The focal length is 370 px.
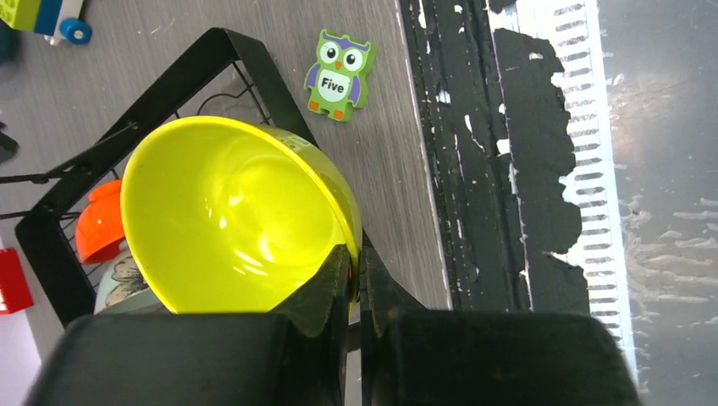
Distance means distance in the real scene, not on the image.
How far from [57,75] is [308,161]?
20.56 inches

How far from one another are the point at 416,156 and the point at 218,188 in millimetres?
182

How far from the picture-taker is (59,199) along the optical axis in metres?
0.442

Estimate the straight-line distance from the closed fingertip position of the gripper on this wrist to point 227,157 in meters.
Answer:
0.079

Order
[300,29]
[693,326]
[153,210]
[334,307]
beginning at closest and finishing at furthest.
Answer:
1. [334,307]
2. [153,210]
3. [693,326]
4. [300,29]

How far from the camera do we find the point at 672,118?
24.8cm

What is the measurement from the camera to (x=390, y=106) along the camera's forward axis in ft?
1.047

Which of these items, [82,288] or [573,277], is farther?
[82,288]

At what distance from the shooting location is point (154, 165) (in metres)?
0.156

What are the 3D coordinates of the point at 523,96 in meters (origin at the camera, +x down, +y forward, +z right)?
(-0.083, 0.278, 0.126)

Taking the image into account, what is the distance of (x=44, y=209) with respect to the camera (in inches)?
17.79

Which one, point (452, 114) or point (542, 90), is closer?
point (542, 90)

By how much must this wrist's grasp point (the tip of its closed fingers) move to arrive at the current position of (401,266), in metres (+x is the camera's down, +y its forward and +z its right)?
(0.040, 0.195, 0.043)

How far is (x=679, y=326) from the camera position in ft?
0.883

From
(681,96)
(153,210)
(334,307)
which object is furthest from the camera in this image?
(681,96)

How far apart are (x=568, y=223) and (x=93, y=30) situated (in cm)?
54.6

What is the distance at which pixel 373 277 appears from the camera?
10.0 centimetres

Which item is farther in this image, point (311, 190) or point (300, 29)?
point (300, 29)

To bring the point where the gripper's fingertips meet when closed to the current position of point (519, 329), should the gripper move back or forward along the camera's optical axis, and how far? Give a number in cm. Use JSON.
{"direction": "back", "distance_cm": 11.7}

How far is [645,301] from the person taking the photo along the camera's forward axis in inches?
10.80

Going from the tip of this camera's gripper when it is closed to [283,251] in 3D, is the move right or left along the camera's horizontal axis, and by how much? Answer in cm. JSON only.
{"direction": "left", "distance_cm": 3.9}

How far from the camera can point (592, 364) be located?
1.22 inches

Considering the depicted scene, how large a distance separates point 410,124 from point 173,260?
21.5 centimetres

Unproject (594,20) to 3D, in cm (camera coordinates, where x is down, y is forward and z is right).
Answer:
(-12.9, 25.3, 16.5)

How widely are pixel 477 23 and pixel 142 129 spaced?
340 millimetres

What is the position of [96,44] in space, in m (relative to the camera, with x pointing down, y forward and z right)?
(-0.192, 0.430, -0.312)

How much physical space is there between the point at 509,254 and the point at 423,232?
7.4 centimetres
